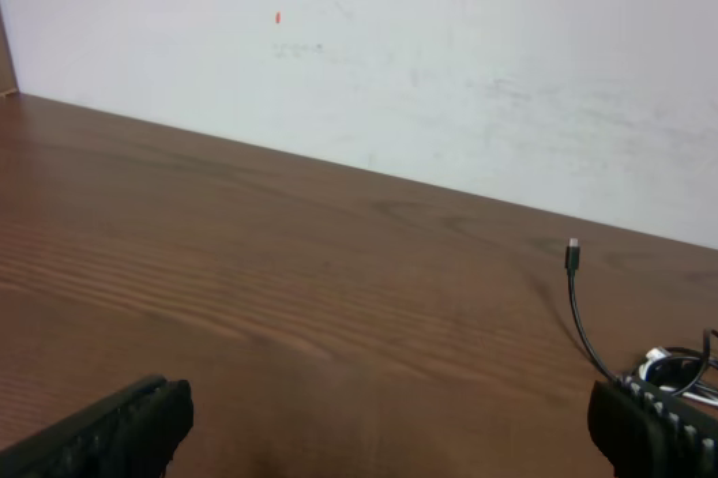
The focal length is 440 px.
left or right for the stray plug at (574, 245)
=> right
how far is the stray plug at (574, 245) in front of gripper along the direction its pointing
I need it in millimetres.
=> ~277 mm
